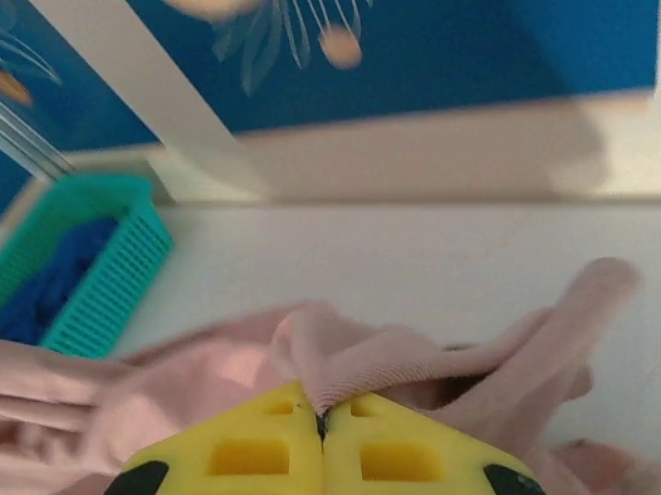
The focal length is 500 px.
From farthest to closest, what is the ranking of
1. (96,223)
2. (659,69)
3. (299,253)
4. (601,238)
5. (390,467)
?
(96,223) > (299,253) > (601,238) > (659,69) > (390,467)

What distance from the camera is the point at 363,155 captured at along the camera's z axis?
1.727 ft

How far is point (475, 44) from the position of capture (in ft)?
1.218

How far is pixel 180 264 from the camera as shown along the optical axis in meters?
0.689

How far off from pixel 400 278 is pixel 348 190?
0.134m

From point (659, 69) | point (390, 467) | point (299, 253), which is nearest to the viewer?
point (390, 467)

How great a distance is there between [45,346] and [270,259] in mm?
273

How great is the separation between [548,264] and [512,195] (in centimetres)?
8.5

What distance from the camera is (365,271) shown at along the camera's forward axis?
0.544 m

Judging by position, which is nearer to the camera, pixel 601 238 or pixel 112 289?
pixel 601 238

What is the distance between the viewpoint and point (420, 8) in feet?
1.180

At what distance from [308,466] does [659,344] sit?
413 mm

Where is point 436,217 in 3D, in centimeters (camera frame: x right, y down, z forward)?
(11.6, -3.3, 54.2)

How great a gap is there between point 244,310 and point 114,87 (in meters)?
0.305

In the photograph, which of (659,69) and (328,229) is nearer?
(659,69)

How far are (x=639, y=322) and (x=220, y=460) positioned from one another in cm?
42.2

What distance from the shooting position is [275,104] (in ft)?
1.650

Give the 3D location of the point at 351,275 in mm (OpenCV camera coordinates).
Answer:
(23, 31, 549)

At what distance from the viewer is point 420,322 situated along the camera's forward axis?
481 millimetres

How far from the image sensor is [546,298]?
17.38 inches

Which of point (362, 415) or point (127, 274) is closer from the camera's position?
point (362, 415)

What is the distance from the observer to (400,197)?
1.881 feet

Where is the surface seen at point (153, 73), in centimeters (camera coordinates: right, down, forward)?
(-19.1, -18.9, 52.3)
